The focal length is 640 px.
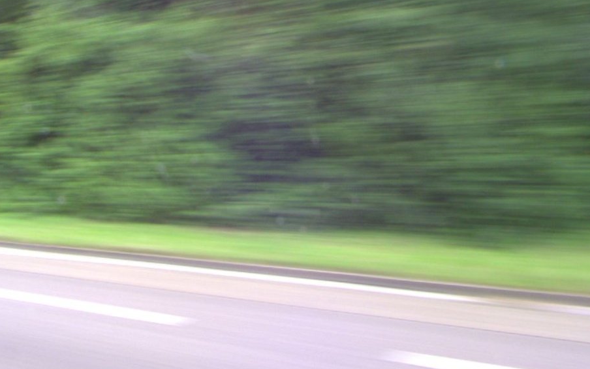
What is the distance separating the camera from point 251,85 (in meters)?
12.0

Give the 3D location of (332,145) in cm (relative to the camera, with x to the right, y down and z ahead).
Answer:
(64, -67, 1134)

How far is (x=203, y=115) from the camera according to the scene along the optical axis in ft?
42.9

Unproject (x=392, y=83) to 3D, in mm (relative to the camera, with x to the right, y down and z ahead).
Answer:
(1676, -1688, 11152)

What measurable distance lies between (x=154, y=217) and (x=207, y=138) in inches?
82.9

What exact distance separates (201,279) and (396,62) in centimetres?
551

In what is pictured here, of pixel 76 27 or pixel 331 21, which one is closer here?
pixel 331 21

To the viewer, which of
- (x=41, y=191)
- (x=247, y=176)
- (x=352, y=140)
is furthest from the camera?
(x=41, y=191)

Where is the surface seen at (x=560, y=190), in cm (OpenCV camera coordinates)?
(390, 8, 971)

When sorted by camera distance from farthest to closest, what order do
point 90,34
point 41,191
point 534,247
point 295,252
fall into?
1. point 41,191
2. point 90,34
3. point 295,252
4. point 534,247

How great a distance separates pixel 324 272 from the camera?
8.80 m

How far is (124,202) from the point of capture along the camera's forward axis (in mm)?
13470

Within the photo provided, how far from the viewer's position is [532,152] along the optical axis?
394 inches

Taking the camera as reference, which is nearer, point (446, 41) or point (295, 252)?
point (295, 252)

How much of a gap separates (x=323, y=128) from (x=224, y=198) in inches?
93.3

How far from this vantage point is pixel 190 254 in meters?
9.96

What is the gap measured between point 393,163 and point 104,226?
19.4 feet

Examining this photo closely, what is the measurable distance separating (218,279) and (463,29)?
19.3 ft

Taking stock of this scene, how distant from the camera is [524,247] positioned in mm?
9280

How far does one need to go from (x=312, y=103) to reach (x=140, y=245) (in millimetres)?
3836

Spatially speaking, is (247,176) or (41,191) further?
(41,191)

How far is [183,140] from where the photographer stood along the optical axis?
512 inches

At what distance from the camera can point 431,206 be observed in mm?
10180
